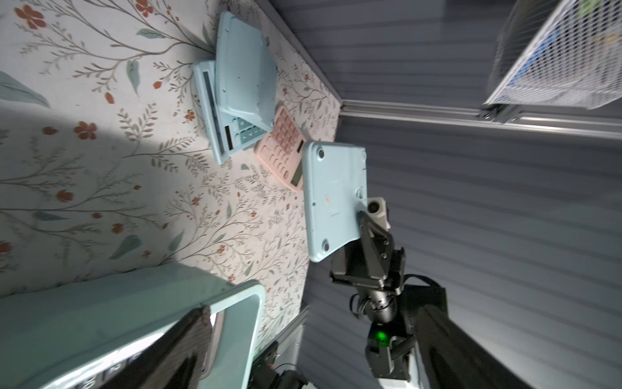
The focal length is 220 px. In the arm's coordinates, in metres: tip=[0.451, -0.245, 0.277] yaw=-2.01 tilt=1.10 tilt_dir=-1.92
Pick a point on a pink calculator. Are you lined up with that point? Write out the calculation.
Pink calculator: at (279, 146)
Going straight down, the gripper lands at: (68, 202)
Error right in the image ≈ 0.306 m
Error up in the image ≈ -0.003 m
Image right, in the arm's axes = (cos(yaw), sin(yaw)) = (cos(-2.01), sin(-2.01)) = (-0.425, -0.905)
Image up, in the arm's axes = (-sin(yaw), cos(yaw)) = (0.905, -0.425)
Move = error right × image right + error up × image up = 0.306 × (-0.425, -0.905) + (-0.003) × (0.905, -0.425) = (-0.133, -0.276) m
New position = tip + move = (0.451, -0.245) + (-0.133, -0.276) = (0.318, -0.521) m
Length of the move = √((-0.133)² + (-0.276)²) = 0.306 m
Lined up (within 0.02 m)? 0.306 ≥ 0.02, so no
